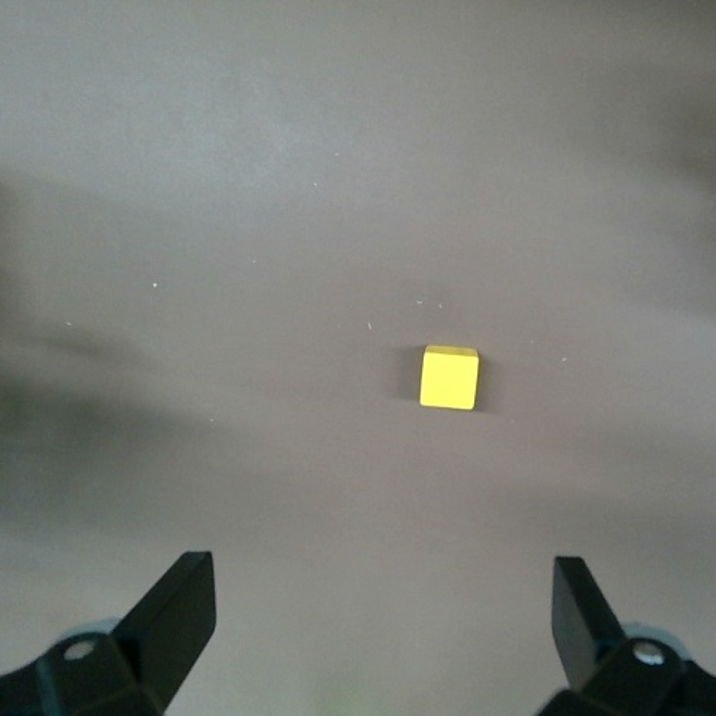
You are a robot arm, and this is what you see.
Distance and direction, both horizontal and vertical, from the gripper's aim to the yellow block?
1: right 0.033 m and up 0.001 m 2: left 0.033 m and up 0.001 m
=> 1: right 0.033 m and up 0.001 m
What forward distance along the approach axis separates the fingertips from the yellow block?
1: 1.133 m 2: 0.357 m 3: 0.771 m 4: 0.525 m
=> 2: 0.357 m
